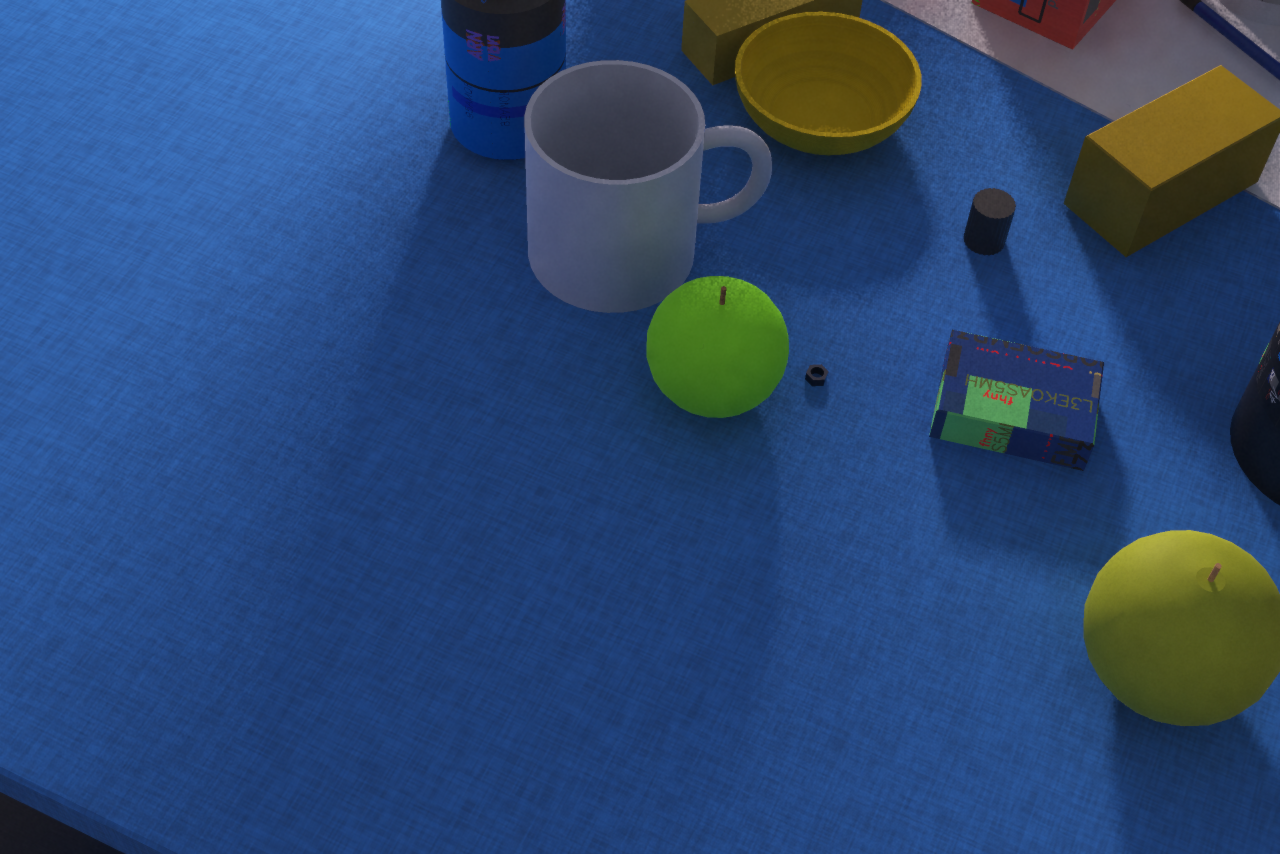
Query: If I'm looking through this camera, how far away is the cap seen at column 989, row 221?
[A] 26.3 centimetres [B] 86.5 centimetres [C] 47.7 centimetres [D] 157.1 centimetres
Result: B
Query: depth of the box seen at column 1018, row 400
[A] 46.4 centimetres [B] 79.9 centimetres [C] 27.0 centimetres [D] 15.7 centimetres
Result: B
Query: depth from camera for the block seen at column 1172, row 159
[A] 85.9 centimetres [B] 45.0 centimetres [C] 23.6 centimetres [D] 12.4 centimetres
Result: A
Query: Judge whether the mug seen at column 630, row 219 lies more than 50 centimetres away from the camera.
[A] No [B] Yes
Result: B
